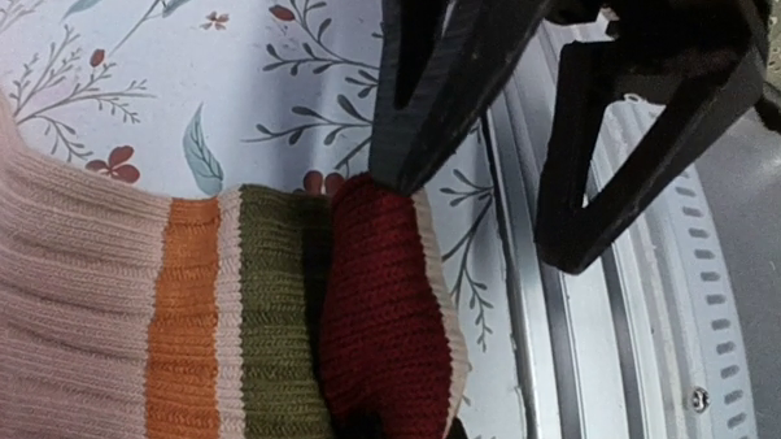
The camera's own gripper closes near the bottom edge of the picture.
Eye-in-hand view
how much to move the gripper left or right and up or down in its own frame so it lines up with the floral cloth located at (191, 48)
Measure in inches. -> 3.0 in to the left and 3.2 in up
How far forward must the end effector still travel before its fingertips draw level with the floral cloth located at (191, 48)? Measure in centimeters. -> 8.0 cm
